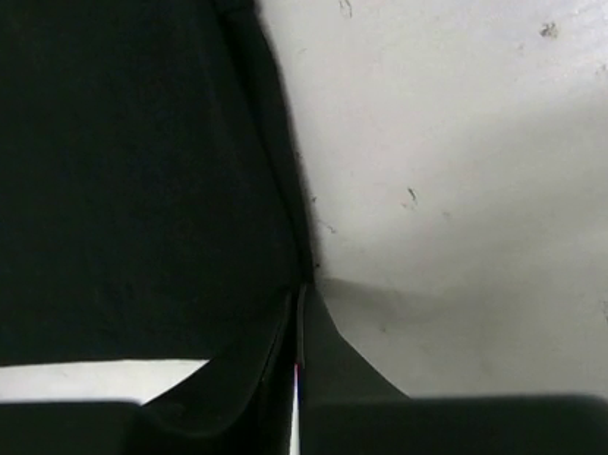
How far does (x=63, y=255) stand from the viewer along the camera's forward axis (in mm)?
225

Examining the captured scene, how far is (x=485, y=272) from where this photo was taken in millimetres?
124

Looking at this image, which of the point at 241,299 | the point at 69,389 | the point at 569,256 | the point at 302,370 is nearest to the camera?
the point at 302,370

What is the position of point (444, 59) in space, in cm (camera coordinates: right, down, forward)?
(2.9, -3.5, 11.7)

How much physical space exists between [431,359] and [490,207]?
41 millimetres

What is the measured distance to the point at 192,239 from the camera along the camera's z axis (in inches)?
6.88

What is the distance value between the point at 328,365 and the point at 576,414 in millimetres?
61

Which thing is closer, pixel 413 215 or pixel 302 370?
pixel 302 370

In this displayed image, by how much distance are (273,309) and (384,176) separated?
0.130 feet

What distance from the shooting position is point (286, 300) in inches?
5.19

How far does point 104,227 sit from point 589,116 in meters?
0.159

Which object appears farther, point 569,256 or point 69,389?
point 69,389

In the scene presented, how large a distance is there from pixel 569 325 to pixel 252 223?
0.271ft

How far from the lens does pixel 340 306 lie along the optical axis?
0.150 meters

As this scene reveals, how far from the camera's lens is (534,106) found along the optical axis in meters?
0.109

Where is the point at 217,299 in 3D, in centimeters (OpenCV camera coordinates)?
(-2.6, 2.2, 17.5)

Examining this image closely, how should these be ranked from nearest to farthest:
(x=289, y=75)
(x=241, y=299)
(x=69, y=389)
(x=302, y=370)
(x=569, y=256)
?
(x=302, y=370)
(x=569, y=256)
(x=289, y=75)
(x=241, y=299)
(x=69, y=389)

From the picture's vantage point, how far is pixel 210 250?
0.171 meters

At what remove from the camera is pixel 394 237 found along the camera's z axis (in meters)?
0.135

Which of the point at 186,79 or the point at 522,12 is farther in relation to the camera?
the point at 186,79

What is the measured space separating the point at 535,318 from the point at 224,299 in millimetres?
90

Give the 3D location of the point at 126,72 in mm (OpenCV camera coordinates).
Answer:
(-53, -46, 173)

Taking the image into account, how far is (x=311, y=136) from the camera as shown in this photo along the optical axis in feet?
0.468
